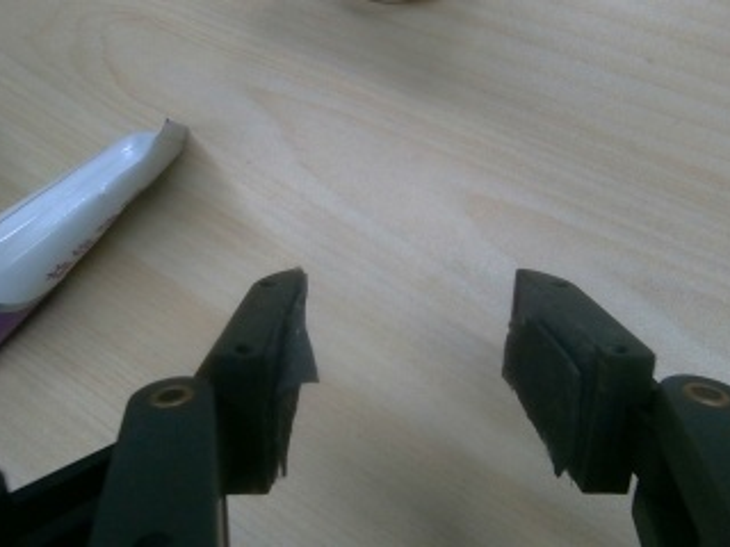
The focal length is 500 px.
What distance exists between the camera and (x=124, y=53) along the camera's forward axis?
0.193 meters

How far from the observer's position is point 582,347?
0.242 feet

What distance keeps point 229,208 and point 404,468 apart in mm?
100

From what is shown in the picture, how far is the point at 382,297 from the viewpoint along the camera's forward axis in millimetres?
152

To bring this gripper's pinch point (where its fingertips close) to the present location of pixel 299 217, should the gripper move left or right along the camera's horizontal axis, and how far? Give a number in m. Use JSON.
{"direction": "left", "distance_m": 0.030}

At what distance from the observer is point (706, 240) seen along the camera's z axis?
0.460 ft

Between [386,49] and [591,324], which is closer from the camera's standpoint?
[591,324]

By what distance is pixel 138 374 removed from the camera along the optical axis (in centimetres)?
16.0

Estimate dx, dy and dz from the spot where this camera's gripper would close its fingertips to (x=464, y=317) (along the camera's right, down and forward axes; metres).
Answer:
(0.021, 0.007, 0.034)

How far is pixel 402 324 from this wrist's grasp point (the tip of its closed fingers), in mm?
38

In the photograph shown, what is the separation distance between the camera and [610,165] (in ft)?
0.492

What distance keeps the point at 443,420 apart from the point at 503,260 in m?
0.050

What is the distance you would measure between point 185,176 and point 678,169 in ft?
0.521

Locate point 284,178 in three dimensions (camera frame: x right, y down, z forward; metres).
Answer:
(-0.027, -0.032, 0.168)

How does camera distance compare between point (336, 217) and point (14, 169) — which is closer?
point (336, 217)

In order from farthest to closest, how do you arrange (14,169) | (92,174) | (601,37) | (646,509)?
(14,169) → (601,37) → (92,174) → (646,509)

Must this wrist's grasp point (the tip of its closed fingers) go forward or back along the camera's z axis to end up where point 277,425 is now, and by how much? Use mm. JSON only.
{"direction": "back", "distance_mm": 38}

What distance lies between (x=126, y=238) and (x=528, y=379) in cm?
14.4

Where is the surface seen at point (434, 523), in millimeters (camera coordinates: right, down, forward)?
(19, 68, 134)

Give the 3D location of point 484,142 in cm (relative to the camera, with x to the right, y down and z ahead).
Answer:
(3.8, -4.2, 15.9)

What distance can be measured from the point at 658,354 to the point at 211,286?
135mm

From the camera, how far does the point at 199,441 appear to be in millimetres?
58

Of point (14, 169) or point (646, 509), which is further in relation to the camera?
point (14, 169)

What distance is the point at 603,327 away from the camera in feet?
0.253

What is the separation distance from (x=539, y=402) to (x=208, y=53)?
0.171 m

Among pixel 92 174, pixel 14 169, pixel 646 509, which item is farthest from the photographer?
pixel 14 169

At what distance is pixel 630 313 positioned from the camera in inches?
5.47
